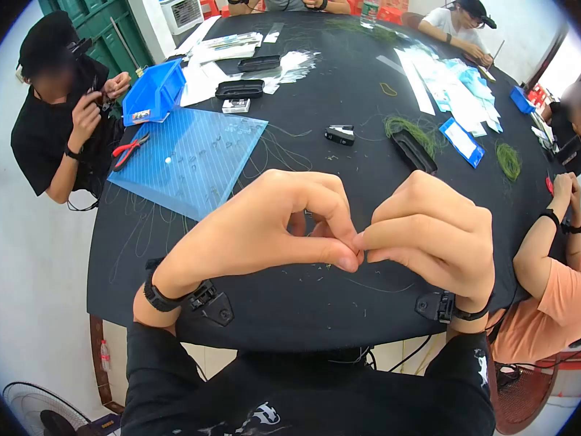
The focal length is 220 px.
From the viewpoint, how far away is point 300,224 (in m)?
0.175

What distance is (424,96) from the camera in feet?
1.501

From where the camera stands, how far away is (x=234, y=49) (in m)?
0.496

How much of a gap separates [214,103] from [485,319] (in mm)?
655

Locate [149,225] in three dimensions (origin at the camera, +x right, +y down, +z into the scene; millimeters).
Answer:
(-254, 13, 343)

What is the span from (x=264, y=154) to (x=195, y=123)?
0.186 metres

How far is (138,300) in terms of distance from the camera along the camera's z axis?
0.718 ft

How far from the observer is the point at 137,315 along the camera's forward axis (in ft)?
0.706

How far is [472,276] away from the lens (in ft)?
0.292

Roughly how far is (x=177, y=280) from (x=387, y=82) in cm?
62.3

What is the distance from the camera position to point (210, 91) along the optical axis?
444 mm

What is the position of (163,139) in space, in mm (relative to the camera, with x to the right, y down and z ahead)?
(-279, -172, 408)

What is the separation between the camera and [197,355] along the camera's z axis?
2.782 ft

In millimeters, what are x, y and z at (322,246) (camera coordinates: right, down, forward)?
(20, 17, 136)

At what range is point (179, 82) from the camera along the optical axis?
433mm
